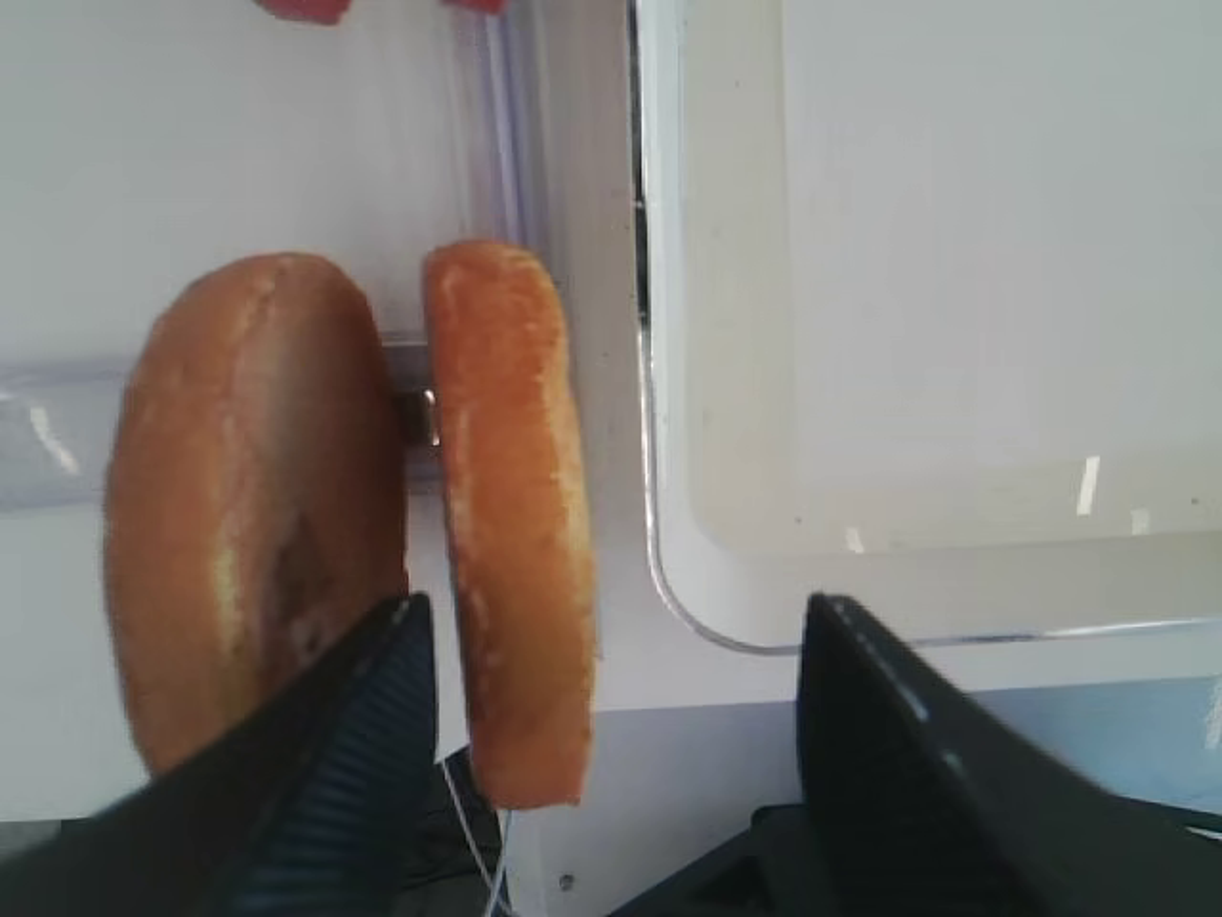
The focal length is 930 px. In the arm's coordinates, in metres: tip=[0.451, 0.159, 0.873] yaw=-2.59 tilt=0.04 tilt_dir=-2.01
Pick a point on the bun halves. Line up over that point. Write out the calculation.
Bun halves: at (508, 516)
Spot straight below the gripper: (620, 625)
Gap right in the image ≈ -0.014 m
Gap up in the image ≈ 0.016 m
Image right, in the arm's axes = (cos(yaw), sin(yaw)) = (cos(-2.59), sin(-2.59)) = (-0.852, -0.524)
Image up, in the arm's axes = (-sin(yaw), cos(yaw)) = (0.524, -0.852)
Move = gap right × image right + gap up × image up = -0.014 × (-0.852, -0.524) + 0.016 × (0.524, -0.852) = (0.020, -0.006) m
Goal = tip + move = (0.451, 0.159) + (0.020, -0.006) = (0.471, 0.153) m
Length of the move = √(0.020² + (-0.006)²) = 0.021 m
Lined up to begin with (within 0.02 m)? 0.021 ≥ 0.02, so no
